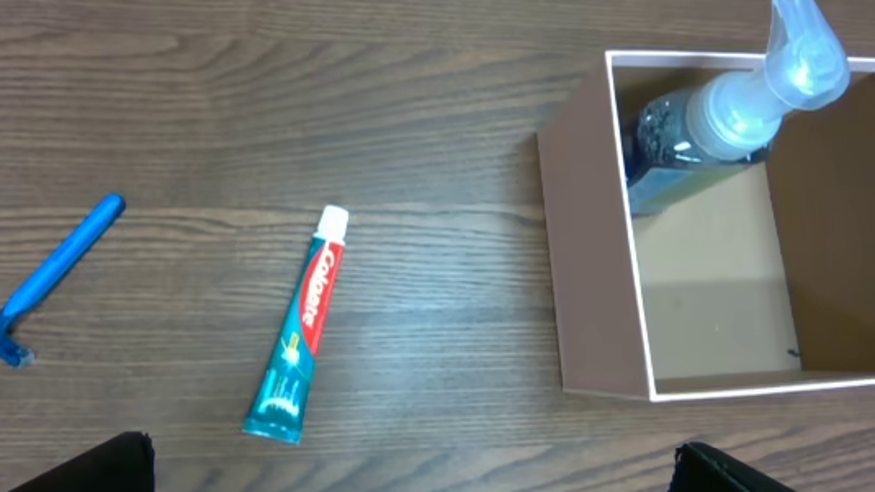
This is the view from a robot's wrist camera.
The left-right offset of the blue razor near x=46, y=285 with respect to the end effector is 0.216 m to the left.
Looking through the camera, the blue razor near x=46, y=285 is about 0.309 m away.
